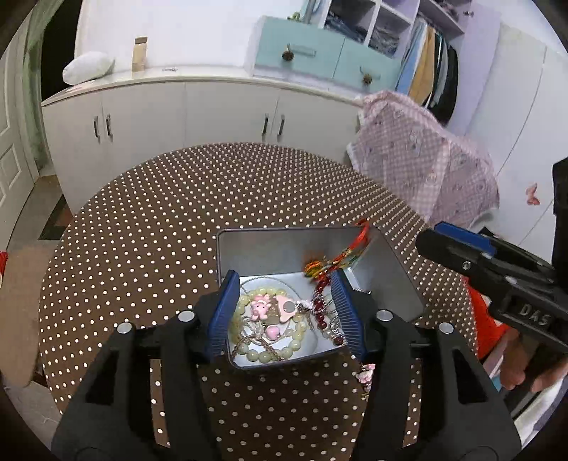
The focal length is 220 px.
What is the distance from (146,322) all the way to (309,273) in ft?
0.506

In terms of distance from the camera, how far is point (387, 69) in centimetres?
83.0

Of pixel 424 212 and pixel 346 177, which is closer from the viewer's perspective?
pixel 346 177

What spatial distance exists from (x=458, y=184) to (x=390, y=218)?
0.706 meters

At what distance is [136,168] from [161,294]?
215 millimetres

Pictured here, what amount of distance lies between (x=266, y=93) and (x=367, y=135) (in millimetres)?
506

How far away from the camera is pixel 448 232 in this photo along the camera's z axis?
132mm

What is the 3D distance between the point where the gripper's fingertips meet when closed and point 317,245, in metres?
0.060

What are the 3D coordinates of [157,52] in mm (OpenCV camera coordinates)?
(-706, -921, 782)

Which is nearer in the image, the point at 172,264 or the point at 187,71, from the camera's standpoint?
the point at 172,264

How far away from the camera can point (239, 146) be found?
38.2 cm

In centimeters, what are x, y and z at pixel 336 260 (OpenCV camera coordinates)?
(4.2, 3.5, 17.8)

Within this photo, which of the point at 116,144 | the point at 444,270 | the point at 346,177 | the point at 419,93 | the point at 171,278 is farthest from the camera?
the point at 419,93

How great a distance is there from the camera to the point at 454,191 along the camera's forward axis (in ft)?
2.408

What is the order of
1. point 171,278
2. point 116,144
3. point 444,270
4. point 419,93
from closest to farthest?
point 171,278 → point 444,270 → point 116,144 → point 419,93

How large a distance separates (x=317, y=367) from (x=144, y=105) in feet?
3.065

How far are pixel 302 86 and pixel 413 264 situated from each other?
0.810 m

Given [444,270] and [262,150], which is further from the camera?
[262,150]

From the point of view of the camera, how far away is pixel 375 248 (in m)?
0.193

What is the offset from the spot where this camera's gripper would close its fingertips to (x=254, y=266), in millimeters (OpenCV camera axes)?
(-26, 6, 54)

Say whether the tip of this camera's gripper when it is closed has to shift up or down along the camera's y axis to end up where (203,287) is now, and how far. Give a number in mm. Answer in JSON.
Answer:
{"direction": "down", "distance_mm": 26}

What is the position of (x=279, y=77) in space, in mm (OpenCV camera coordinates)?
(-27, -613, 804)

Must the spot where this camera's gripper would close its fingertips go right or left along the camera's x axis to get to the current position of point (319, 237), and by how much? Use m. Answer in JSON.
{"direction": "right", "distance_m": 0.028}

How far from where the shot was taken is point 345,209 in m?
0.311

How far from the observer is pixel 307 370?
5.65 inches

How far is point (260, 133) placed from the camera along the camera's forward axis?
872mm

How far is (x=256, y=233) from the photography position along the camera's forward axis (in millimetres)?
155
